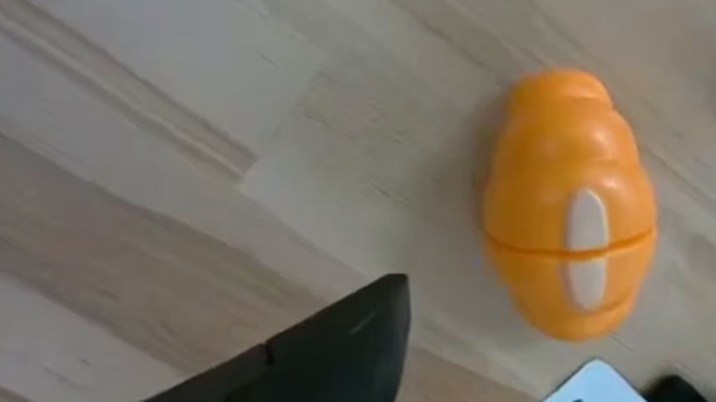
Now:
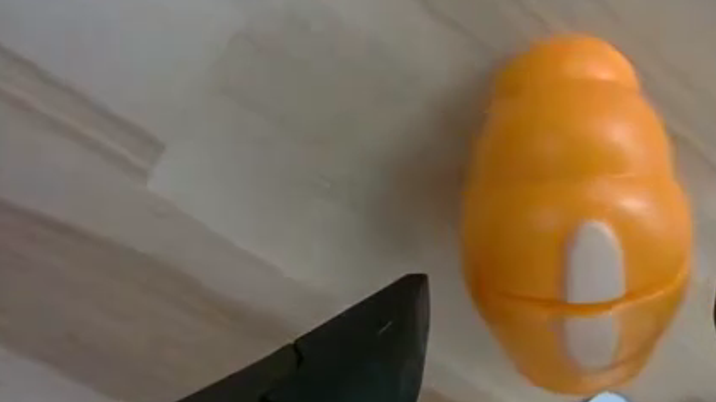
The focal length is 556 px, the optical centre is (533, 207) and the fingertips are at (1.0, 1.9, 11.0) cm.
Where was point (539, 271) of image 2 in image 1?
[547, 229]
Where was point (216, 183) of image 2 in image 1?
[293, 186]
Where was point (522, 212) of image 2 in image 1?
[537, 186]
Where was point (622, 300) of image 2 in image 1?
[608, 249]
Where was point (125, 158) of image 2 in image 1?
[224, 165]
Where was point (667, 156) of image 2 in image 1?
[634, 150]
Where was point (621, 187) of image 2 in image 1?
[604, 168]
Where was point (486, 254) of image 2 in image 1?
[505, 224]
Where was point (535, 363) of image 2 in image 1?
[544, 310]
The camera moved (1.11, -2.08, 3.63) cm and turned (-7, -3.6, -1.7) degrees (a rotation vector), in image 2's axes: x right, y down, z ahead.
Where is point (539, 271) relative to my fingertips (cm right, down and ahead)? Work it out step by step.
Same point in image 1: (547, 229)
Lens distortion: small
With the camera's turn undone = (547, 229) rotated by (7, 3.6, 1.7) degrees = (583, 162)
Shift in y = 162 - 271 = -109 px
Pixels from centre = 162 - 207 = -45 px
Depth = (focal length * move down - pixels from centre * move ahead) / shift = (556 * (-2.08) - (-45) * 3.63) / (-109) = (-1156.48 - (-163.35)) / (-109) = -993.13 / (-109) = 9.1 cm
Right of the camera = (x - centre x) * depth / focal length = (539 - 533) * 9.1 / 556 = 0.1 cm
Down from the camera = (y - centre y) * depth / focal length = (271 - 207) * 9.1 / 556 = 1.0 cm
Offset = (right, down, depth) - fingertips = (0.1, 1.0, 9.1) - (1.0, 1.9, 11.0) = (-0.9, -0.9, -1.9) cm
Between the fingers? maybe
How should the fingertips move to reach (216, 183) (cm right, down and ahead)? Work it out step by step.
Same point in image 1: (293, 186)
Lens distortion: small
With the camera's turn undone = (293, 186) rotated by (7, 3.6, 1.7) degrees = (332, 112)
Shift in x = 332 - 216 = 116 px
Pixels from centre = 332 - 533 = -201 px
Depth = (focal length * move right - pixels from centre * move ahead) / shift = (556 * 1.11 - (-201) * 3.63) / 116 = (617.16 - (-729.63)) / 116 = 1346.79 / 116 = 11.6 cm
Right of the camera = (x - centre x) * depth / focal length = (216 - 533) * 11.6 / 556 = -6.6 cm
Down from the camera = (y - centre y) * depth / focal length = (183 - 207) * 11.6 / 556 = -0.5 cm
Offset = (right, down, depth) - fingertips = (-6.6, -0.5, 11.6) - (1.0, 1.9, 11.0) = (-7.6, -2.4, 0.6) cm
Between the fingers? no
